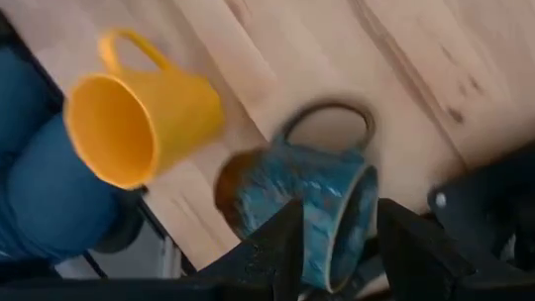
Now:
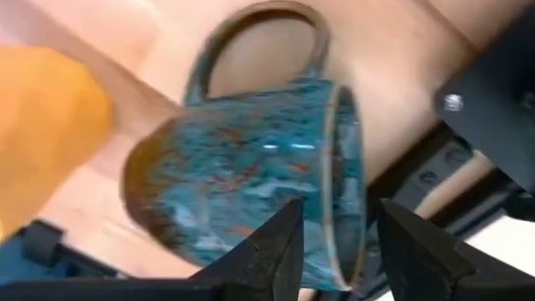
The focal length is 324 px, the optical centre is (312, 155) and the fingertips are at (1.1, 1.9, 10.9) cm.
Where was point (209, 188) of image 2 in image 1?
[275, 196]
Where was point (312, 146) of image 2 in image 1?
[340, 194]
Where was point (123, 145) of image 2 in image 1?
[218, 151]
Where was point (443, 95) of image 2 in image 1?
[437, 193]
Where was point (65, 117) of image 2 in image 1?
[201, 124]
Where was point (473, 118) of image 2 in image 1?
[452, 217]
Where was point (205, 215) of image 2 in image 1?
[263, 211]
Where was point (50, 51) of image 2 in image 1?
[201, 80]
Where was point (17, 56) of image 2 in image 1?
[183, 79]
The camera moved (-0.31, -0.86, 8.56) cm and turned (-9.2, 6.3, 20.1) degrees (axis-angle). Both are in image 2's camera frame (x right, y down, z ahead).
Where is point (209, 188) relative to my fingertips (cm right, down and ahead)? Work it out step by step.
In image 1: (275, 196)
Lens distortion: small
Without the rotation = (275, 196) rotated by (9.2, -6.3, -20.1) degrees = (247, 162)
Disparity in x = 247 - 209 = 38 px
Pixels from centre = 247 - 312 = -65 px
Depth = (focal length * move right - pixels from centre * move ahead) / disparity = (324 * (-0.31) - (-65) * 8.56) / 38 = (-100.44 - (-556.4)) / 38 = 455.96 / 38 = 12.0 cm
Right of the camera = (x - centre x) * depth / focal length = (209 - 312) * 12.0 / 324 = -3.8 cm
Down from the camera = (y - centre y) * depth / focal length = (188 - 155) * 12.0 / 324 = 1.2 cm
From the fingertips = (right, down, depth) - fingertips = (-3.8, 1.2, 12.0) - (1.1, 1.9, 10.9) = (-4.9, -0.7, 1.1) cm
Between the fingers? maybe
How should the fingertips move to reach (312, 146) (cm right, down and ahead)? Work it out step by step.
In image 1: (340, 194)
Lens distortion: small
Without the rotation = (340, 194) rotated by (9.2, -6.3, -20.1) degrees = (307, 137)
Disparity in y = 137 - 146 = -9 px, too small to triangulate
Estimated depth: about 11.3 cm
Right of the camera = (x - centre x) * depth / focal length = (312 - 312) * 11.3 / 324 = 0.0 cm
Down from the camera = (y - centre y) * depth / focal length = (146 - 155) * 11.3 / 324 = -0.3 cm
From the fingertips = (right, down, depth) - fingertips = (0.0, -0.3, 11.3) - (1.1, 1.9, 10.9) = (-1.1, -2.2, 0.4) cm
Between the fingers? no
